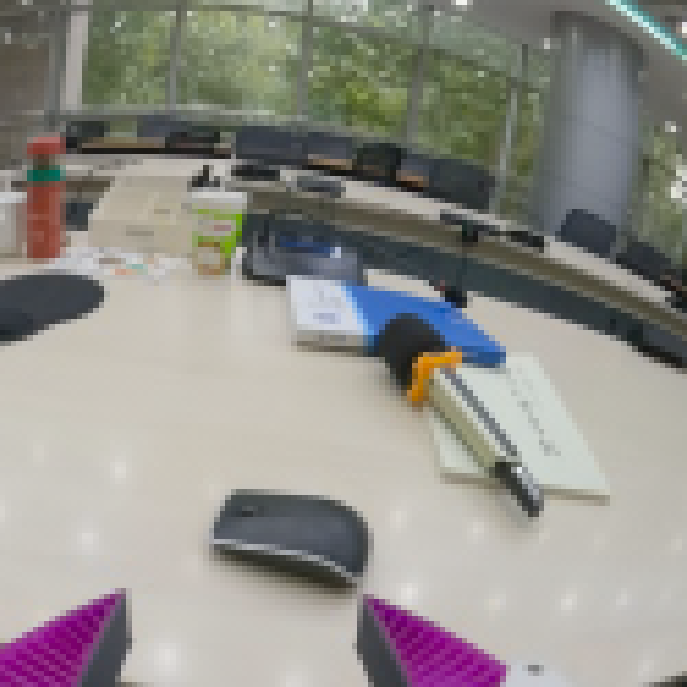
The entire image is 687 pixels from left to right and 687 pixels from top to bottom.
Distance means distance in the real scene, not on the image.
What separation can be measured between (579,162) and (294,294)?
393.3 cm

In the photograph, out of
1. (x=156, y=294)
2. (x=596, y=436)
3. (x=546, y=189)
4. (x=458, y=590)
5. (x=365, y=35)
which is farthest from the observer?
(x=365, y=35)

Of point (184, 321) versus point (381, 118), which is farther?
point (381, 118)

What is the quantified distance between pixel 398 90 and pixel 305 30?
4.136 ft

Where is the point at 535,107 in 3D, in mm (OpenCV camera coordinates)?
(2613, -3091, 5237)

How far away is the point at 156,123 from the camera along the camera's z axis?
4125 mm

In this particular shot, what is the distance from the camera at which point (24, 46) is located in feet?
12.54

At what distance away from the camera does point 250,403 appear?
453 mm

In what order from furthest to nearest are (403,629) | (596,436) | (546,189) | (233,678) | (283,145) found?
(546,189), (283,145), (596,436), (233,678), (403,629)

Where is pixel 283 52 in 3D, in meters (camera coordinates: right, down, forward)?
(-0.475, -3.329, 4.676)

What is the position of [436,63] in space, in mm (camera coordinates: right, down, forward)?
(1287, -3373, 4944)

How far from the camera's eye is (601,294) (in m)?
2.06

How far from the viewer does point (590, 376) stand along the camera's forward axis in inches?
30.48

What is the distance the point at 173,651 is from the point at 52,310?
1.583 ft

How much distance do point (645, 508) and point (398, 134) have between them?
554.8 cm

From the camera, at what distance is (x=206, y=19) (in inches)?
171.50

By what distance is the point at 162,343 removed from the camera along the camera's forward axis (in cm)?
52.3

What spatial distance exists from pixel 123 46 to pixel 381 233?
181.01 inches

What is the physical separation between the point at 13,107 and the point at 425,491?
19.915ft

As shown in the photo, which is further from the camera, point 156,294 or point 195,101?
point 195,101

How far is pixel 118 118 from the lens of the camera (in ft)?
15.37

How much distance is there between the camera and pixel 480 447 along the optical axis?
42.9cm

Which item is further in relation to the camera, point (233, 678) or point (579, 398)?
point (579, 398)
